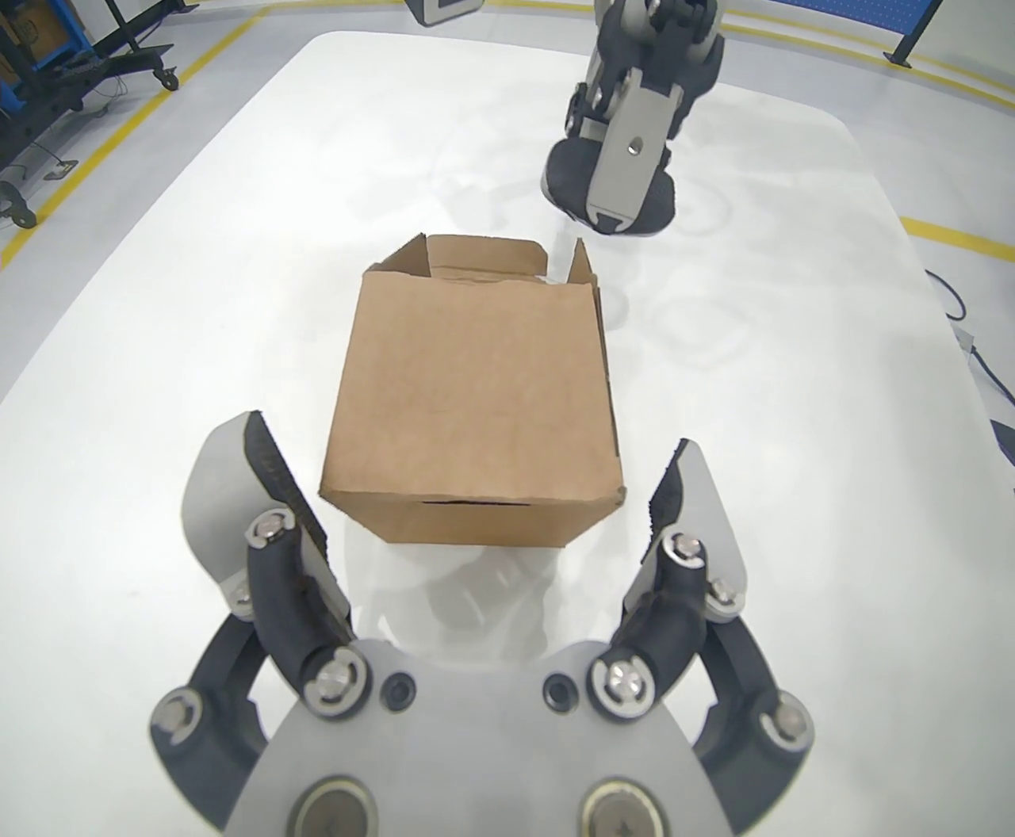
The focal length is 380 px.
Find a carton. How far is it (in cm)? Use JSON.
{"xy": [476, 395], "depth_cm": 10.6}
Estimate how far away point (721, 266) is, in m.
0.26
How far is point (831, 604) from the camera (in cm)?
16.3
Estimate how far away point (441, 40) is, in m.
0.39
